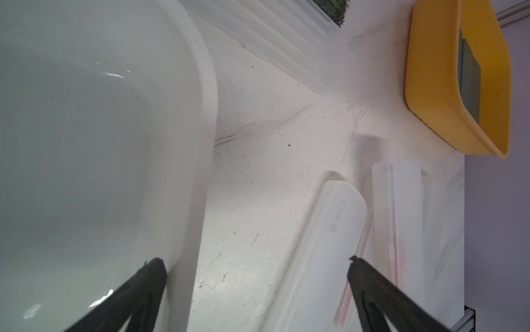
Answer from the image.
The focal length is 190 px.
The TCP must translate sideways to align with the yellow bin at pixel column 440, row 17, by 276 millimetres right.
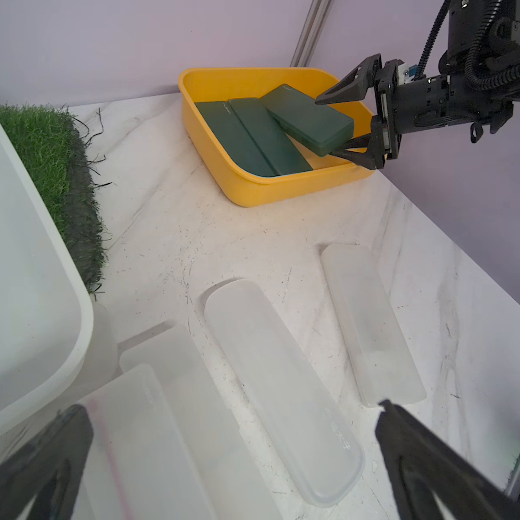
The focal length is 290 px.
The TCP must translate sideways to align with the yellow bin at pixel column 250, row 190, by 14 millimetres right.
